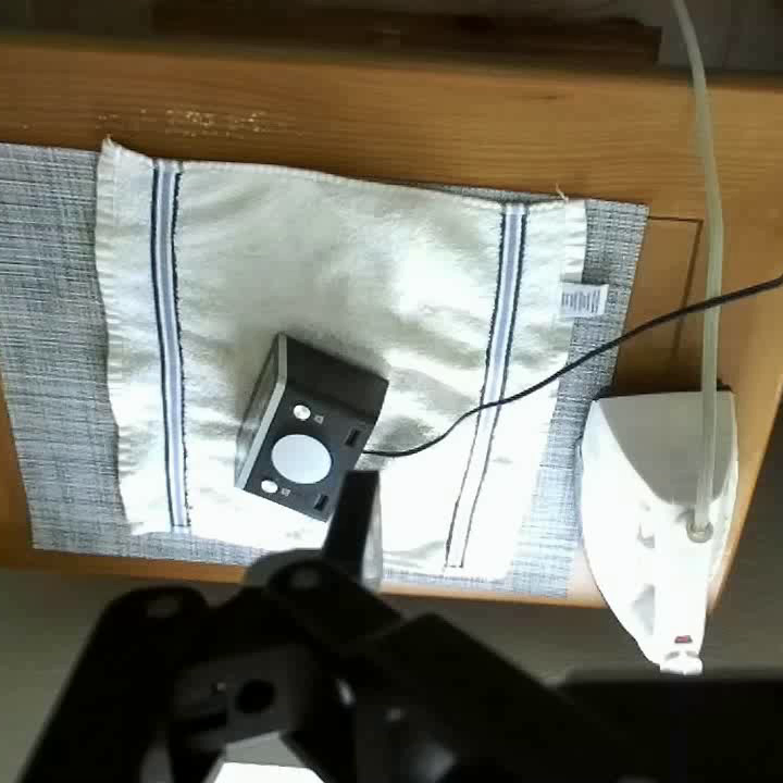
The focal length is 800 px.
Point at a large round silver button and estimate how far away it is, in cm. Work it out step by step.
Position in the image: (300, 458)
Edges: (274, 445), (327, 472)
Size in pixels = √((327 − 274)² + (472 − 445)²) = 59 px
Actual size ≈ 3.9 cm
Depth = focal length × actual size ÷ size in pixels = 800 × 3.9 ÷ 59 = 52.9 cm
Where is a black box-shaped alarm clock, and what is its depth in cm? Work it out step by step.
Position in the image: (315, 398)
Edges: (273, 500), (335, 356)
Size in pixels = √((335 − 273)² + (500 − 356)²) = 157 px
Actual size ≈ 10.7 cm
Depth = focal length × actual size ÷ size in pixels = 800 × 10.7 ÷ 157 = 54.5 cm
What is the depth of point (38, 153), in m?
0.51
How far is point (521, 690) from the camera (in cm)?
8.5
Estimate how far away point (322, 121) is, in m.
0.49
